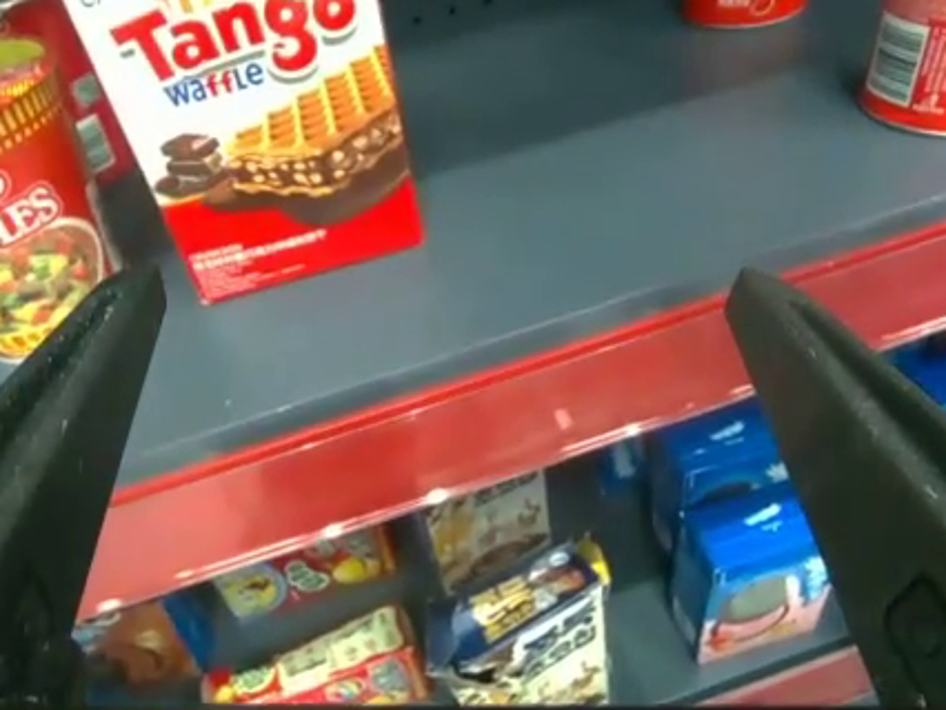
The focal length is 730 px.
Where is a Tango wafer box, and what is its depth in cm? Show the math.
Location: (223, 9)
Endpoints: (120, 121), (390, 64)
Apparent size = sqrt((390 - 120)^2 + (121 - 64)^2) = 276 px
True size: about 9.7 cm
Distance from the camera = focal length * true size / apparent size = 730 * 9.7 / 276 = 25.7 cm
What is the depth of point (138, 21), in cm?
23.2
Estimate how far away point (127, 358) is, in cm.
11.4
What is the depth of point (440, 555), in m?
0.608
